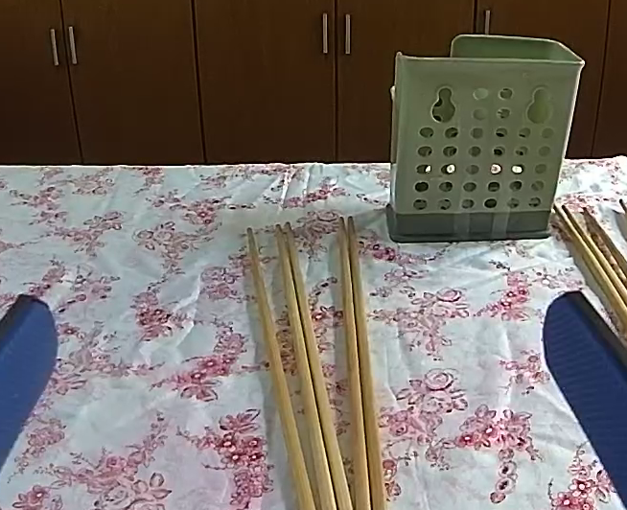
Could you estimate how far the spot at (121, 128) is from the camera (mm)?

about 1612 mm

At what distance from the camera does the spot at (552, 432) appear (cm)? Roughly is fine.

about 28 cm

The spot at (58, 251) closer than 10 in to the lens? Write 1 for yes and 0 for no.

0

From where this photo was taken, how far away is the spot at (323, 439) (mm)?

about 287 mm

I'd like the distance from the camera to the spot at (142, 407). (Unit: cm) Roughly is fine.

about 30 cm

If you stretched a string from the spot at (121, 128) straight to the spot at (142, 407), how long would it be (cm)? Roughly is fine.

about 145 cm

